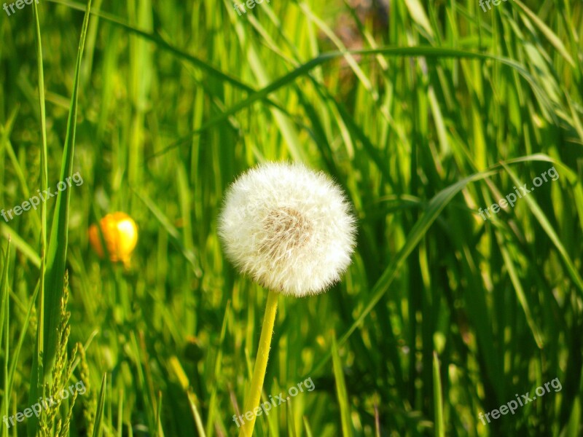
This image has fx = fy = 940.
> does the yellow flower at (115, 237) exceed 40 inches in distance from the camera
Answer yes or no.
No
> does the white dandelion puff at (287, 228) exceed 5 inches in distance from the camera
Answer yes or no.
Yes
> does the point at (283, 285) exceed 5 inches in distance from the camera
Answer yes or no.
Yes
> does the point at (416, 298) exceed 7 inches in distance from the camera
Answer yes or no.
Yes
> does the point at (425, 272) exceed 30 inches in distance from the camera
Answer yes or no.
No
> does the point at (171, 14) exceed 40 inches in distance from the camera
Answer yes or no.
No
